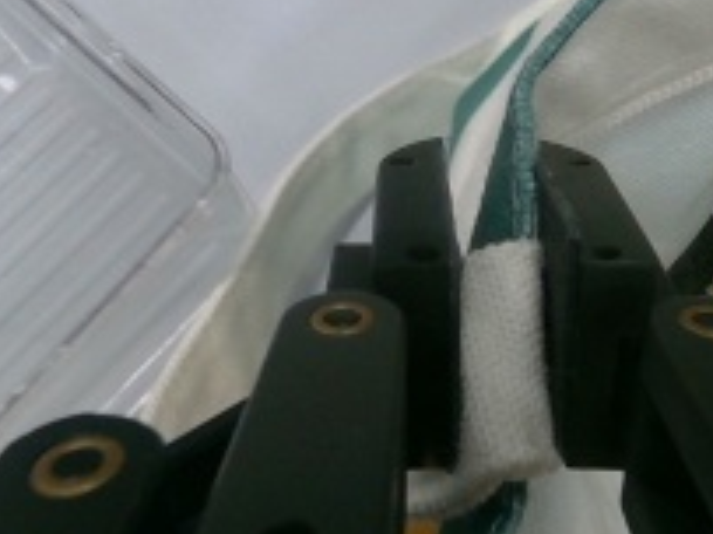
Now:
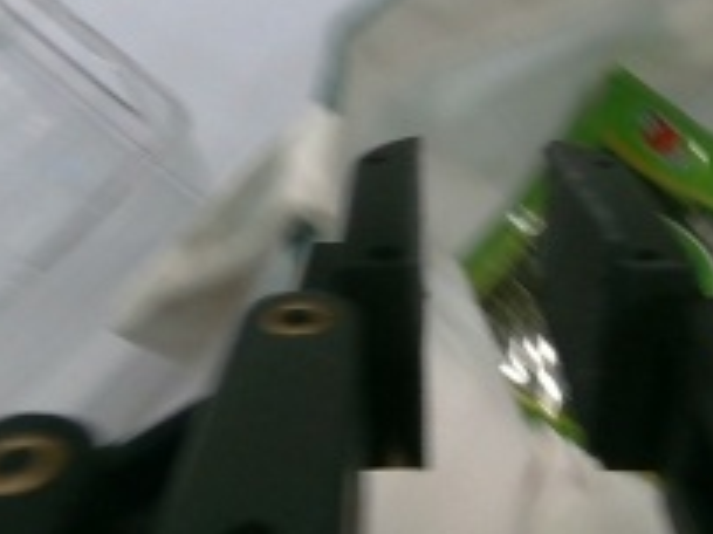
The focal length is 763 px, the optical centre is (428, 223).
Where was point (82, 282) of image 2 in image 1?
[88, 312]
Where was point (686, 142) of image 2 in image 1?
out of view
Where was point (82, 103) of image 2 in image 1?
[79, 74]
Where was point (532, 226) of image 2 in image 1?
hidden
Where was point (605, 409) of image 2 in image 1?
on the gripper
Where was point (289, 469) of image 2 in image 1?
on the gripper
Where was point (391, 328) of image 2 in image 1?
on the gripper
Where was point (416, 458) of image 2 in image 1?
on the gripper
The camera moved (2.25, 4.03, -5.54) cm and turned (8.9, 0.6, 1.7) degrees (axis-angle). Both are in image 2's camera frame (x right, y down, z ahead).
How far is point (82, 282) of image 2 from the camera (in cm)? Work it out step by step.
Same point in image 1: (88, 312)
Lens distortion: small
Corrected for the turn = (88, 312) rotated by (-8.9, -0.6, -1.7) degrees = (72, 447)
Shift in y = 447 − 282 = 165 px
Pixels from centre = 447 − 223 = 224 px
Depth = (focal length × move down − pixels from centre × move ahead) / shift = (763 × 4.03 − 224 × (-5.54)) / 165 = (3074.89 − (-1240.96)) / 165 = 4315.85 / 165 = 26.2 cm
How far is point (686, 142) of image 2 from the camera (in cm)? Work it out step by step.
Same point in image 1: out of view, so can't triangulate
Depth by eye ≈ 26.6 cm
